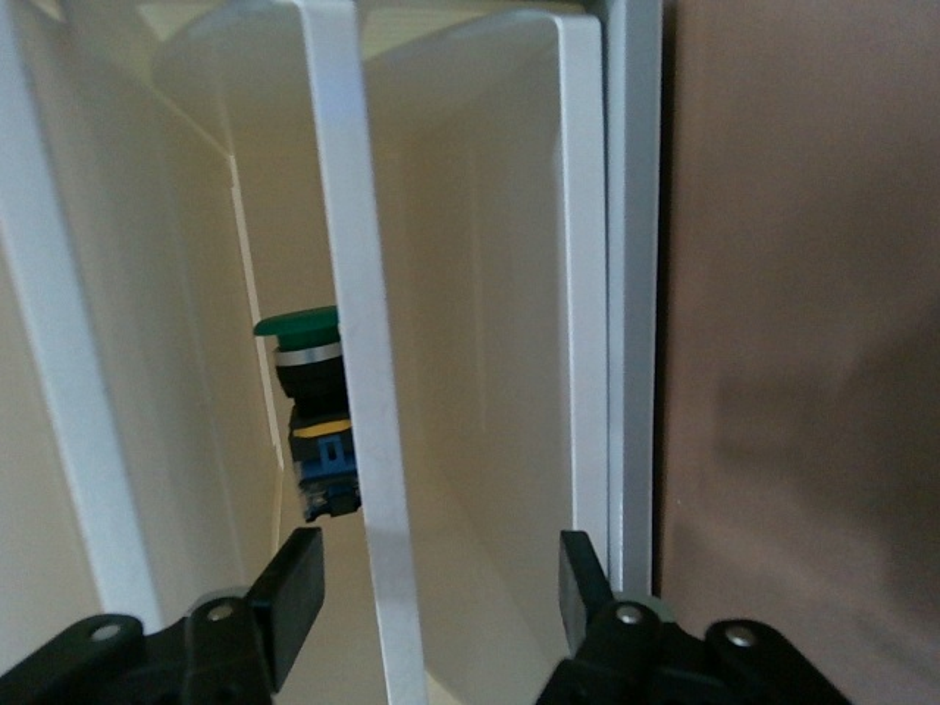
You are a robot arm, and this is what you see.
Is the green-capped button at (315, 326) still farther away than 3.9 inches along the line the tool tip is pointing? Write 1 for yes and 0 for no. 0
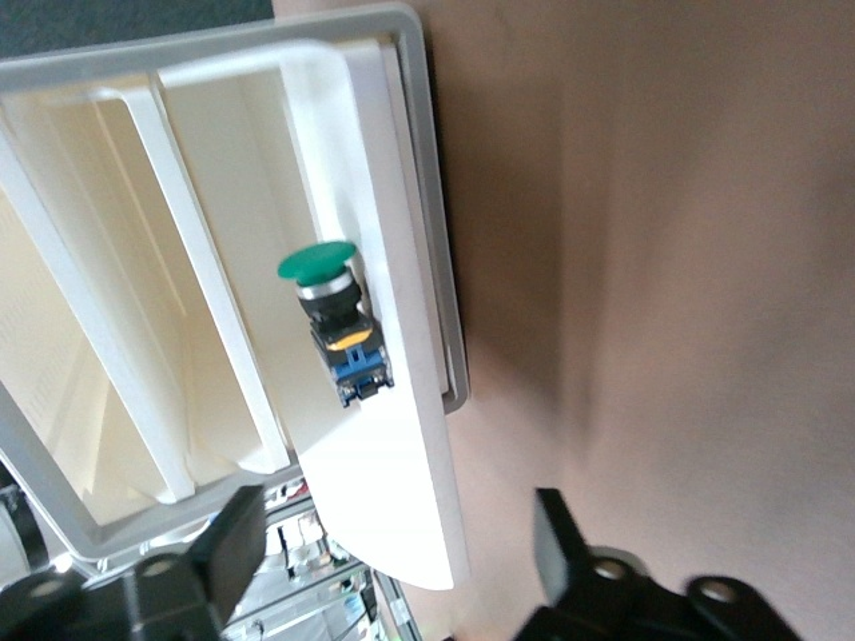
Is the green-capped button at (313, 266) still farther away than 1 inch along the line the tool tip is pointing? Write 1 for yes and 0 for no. 1
